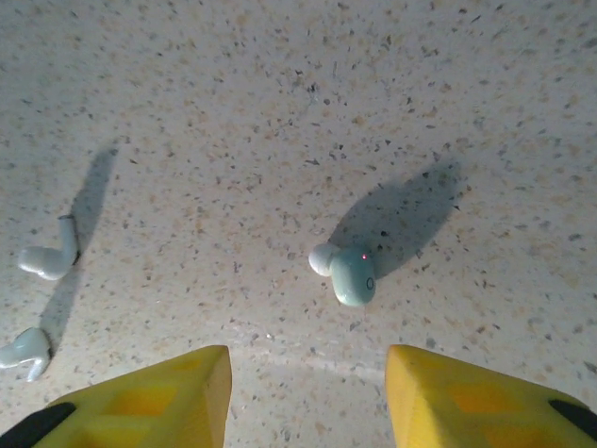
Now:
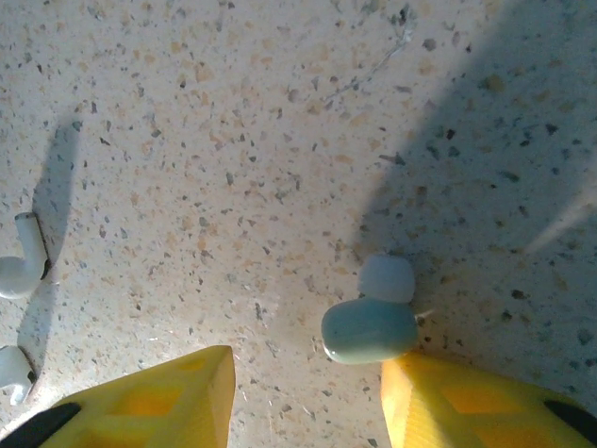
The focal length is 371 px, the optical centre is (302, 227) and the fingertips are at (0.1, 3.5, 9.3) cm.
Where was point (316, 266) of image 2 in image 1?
[272, 230]
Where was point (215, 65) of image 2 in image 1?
[211, 113]
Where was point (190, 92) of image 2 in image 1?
[194, 129]
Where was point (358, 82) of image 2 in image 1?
[292, 121]
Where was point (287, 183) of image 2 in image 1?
[253, 180]
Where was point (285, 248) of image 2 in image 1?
[253, 221]
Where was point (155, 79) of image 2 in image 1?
[172, 122]
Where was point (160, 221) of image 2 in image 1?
[170, 212]
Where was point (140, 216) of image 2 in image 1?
[155, 210]
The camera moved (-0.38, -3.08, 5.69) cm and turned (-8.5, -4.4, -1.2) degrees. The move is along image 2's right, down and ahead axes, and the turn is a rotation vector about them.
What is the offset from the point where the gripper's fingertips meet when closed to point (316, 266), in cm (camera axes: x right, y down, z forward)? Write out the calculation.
Match in image 1: (272, 230)
Lens distortion: small
With the camera's turn undone = (272, 230) rotated by (8.5, 4.4, 1.2) degrees = (301, 174)
Disparity in y = 174 - 266 = -92 px
Pixels from centre = 174 - 227 = -53 px
Depth = (focal length * move down - pixels from centre * move ahead) / disparity = (371 * (-3.08) - (-53) * 5.69) / (-92) = (-1142.68 - (-301.57)) / (-92) = -841.11 / (-92) = 9.1 cm
Right of the camera = (x - centre x) * depth / focal length = (316 - 302) * 9.1 / 371 = 0.3 cm
Down from the camera = (y - centre y) * depth / focal length = (266 - 227) * 9.1 / 371 = 1.0 cm
From the fingertips = (right, down, depth) - fingertips = (0.3, 1.0, 9.1) - (0.1, 3.5, 9.3) = (0.2, -2.5, -0.2) cm
Between the fingers? no
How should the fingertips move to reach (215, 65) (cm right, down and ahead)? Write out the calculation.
Match in image 1: (211, 113)
Lens distortion: small
With the camera's turn undone = (211, 113) rotated by (8.5, 4.4, 1.2) degrees = (239, 50)
Disparity in x = 239 - 215 = 24 px
Pixels from centre = 239 - 302 = -63 px
Depth = (focal length * move right - pixels from centre * move ahead) / disparity = (371 * (-0.38) - (-63) * 5.69) / 24 = (-140.98 - (-358.47)) / 24 = 217.49 / 24 = 9.1 cm
Right of the camera = (x - centre x) * depth / focal length = (215 - 302) * 9.1 / 371 = -2.1 cm
Down from the camera = (y - centre y) * depth / focal length = (65 - 227) * 9.1 / 371 = -4.0 cm
From the fingertips = (right, down, depth) - fingertips = (-2.1, -4.0, 9.1) - (0.1, 3.5, 9.3) = (-2.2, -7.5, -0.2) cm
Between the fingers? no
